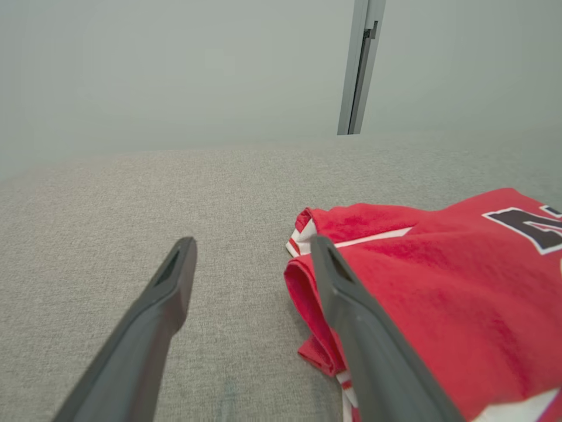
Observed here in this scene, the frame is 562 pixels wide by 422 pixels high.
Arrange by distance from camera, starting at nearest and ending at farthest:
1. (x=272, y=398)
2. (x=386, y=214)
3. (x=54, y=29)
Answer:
(x=272, y=398) → (x=386, y=214) → (x=54, y=29)

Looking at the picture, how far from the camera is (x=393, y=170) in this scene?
0.333 metres

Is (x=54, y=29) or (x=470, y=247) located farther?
(x=54, y=29)

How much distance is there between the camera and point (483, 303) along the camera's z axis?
0.152 meters

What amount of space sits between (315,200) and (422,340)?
16.4 centimetres

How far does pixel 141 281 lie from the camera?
20.0 cm

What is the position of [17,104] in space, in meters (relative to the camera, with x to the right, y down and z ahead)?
(-0.578, -0.237, 0.583)

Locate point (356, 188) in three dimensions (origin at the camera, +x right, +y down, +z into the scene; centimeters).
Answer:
(7.7, -2.3, 30.2)

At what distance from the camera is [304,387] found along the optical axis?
0.150 meters

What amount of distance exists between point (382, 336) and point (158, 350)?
0.053 meters

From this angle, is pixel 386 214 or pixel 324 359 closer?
pixel 324 359

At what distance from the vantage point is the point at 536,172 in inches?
13.35

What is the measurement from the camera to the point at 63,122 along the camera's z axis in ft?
2.049

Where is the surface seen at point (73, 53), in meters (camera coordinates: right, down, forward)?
(-0.422, -0.322, 0.556)

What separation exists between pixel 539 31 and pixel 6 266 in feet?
3.459

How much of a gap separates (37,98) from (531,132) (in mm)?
942

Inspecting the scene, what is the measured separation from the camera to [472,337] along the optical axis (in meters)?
0.144

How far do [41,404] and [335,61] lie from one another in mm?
732

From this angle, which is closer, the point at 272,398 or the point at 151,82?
the point at 272,398

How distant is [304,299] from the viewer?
0.541 feet

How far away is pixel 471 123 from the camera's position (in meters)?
0.796

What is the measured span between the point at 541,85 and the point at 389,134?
2.070 ft

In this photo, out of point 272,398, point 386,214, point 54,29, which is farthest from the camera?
point 54,29
